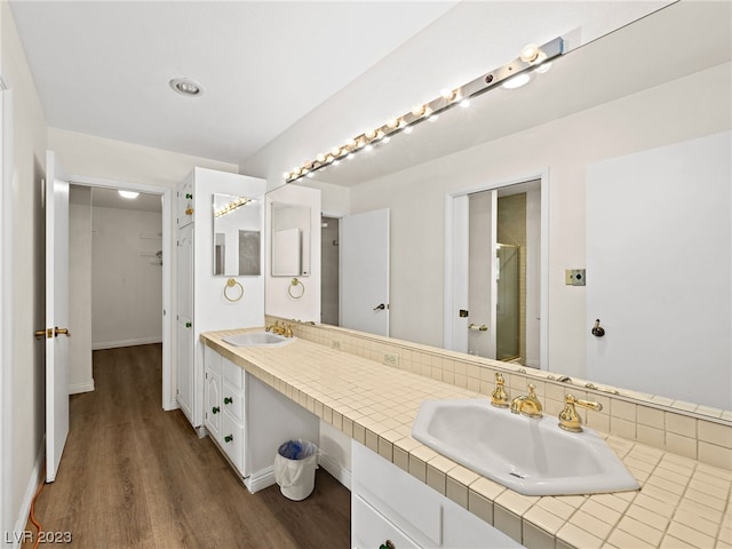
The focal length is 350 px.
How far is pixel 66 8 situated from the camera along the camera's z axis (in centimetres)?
145

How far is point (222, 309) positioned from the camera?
110 inches

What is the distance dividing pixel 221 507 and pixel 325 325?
3.62 ft

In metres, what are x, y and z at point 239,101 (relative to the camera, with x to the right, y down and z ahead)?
(-0.80, -1.10, 2.21)

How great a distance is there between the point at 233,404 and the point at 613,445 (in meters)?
1.89

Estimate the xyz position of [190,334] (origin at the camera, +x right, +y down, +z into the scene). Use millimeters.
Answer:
(-1414, 483, 2795)

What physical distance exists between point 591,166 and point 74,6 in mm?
2080

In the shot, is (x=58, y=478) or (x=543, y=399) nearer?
(x=543, y=399)

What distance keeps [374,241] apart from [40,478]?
97.0 inches

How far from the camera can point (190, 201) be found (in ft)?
9.13

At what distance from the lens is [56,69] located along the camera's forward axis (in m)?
1.86

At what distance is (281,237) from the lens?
261cm

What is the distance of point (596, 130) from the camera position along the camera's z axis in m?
1.00

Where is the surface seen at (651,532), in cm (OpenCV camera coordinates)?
(52, 47, 64)

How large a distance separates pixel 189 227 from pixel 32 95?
115cm

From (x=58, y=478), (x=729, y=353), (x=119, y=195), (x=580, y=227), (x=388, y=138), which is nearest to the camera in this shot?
(x=729, y=353)

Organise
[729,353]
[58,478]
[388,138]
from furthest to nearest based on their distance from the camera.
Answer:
[58,478] > [388,138] > [729,353]

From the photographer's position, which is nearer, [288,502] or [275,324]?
[288,502]

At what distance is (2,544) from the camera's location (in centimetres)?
135

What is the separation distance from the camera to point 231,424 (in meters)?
2.13

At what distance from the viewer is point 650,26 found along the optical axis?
0.94 meters

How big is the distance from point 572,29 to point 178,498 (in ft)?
8.99
